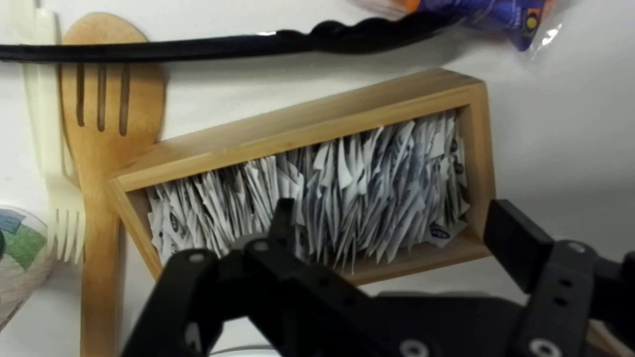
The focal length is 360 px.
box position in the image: (297, 137)
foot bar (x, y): No foot bar in this image.
